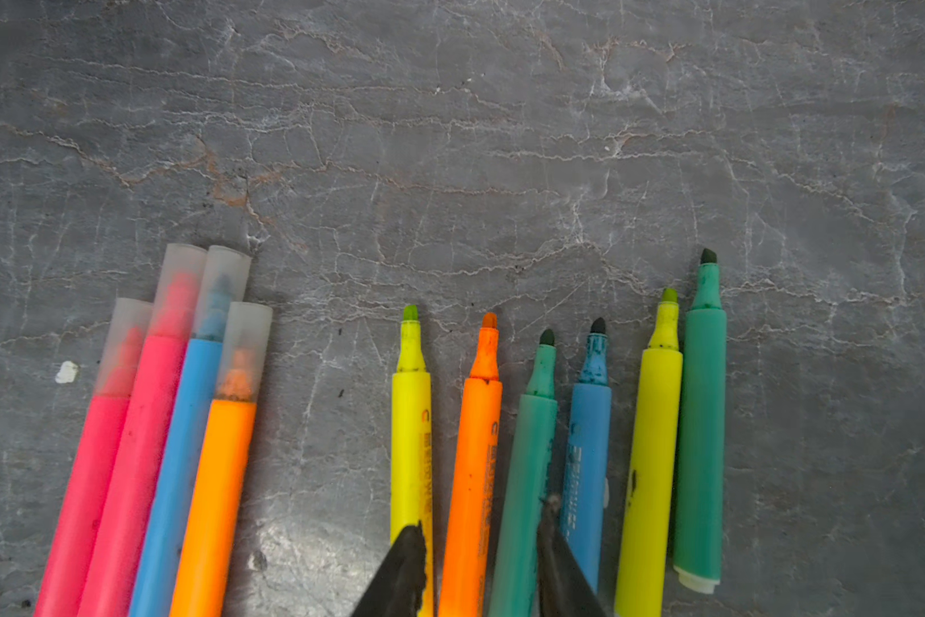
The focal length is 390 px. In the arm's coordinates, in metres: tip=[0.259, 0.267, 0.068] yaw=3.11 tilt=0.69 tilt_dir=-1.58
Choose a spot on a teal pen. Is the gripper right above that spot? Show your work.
Teal pen: pixel (526, 473)
Going straight down, the gripper lands at: (475, 508)
Gap right in the image ≈ 0.019 m
Gap up in the image ≈ 0.011 m
Image right, in the arm's axes = (cos(yaw), sin(yaw)) = (cos(3.11), sin(3.11)) = (-1.000, 0.032)
Image up, in the arm's axes = (-sin(yaw), cos(yaw)) = (-0.032, -1.000)
Move = gap right * image right + gap up * image up = 0.019 * (-1.000, 0.032) + 0.011 * (-0.032, -1.000) = (-0.019, -0.010) m
New position = tip + move = (0.259, 0.267) + (-0.019, -0.010) = (0.240, 0.257) m
Distance to move = sqrt((-0.019)^2 + (-0.010)^2) = 0.021 m
Lined up (within 0.02 m)? 0.021 >= 0.02, so no
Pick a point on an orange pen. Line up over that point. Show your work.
Orange pen: pixel (472, 473)
Going straight down, the gripper lands at: (475, 508)
Gap right in the image ≈ -0.001 m
Gap up in the image ≈ 0.011 m
Image right, in the arm's axes = (cos(yaw), sin(yaw)) = (cos(3.11), sin(3.11)) = (-1.000, 0.032)
Image up, in the arm's axes = (-sin(yaw), cos(yaw)) = (-0.032, -1.000)
Move = gap right * image right + gap up * image up = -0.001 * (-1.000, 0.032) + 0.011 * (-0.032, -1.000) = (0.001, -0.011) m
New position = tip + move = (0.259, 0.267) + (0.001, -0.011) = (0.260, 0.256) m
Distance to move = sqrt(0.001^2 + (-0.011)^2) = 0.011 m
Lined up to begin with (within 0.02 m)? 0.011 < 0.02, so yes
